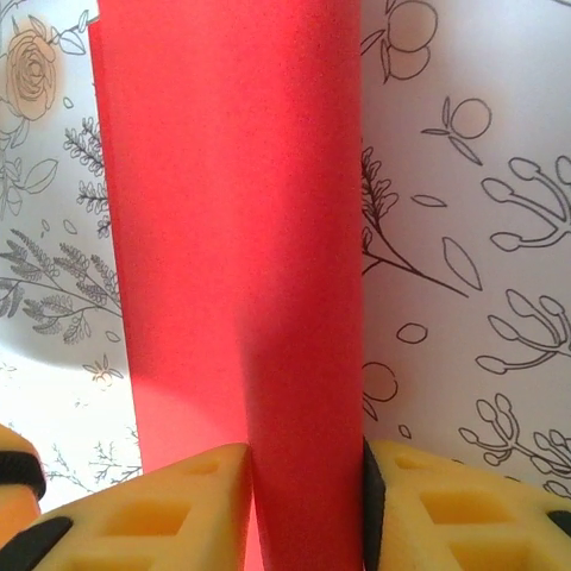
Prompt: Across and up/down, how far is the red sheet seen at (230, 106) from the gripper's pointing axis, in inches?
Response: left by 0.5 in and up by 2.6 in

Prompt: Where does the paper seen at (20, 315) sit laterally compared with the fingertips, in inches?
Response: left by 4.1 in

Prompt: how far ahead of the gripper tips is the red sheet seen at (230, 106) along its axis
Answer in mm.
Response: about 20 mm

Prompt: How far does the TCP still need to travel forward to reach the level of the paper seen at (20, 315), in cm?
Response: about 8.0 cm

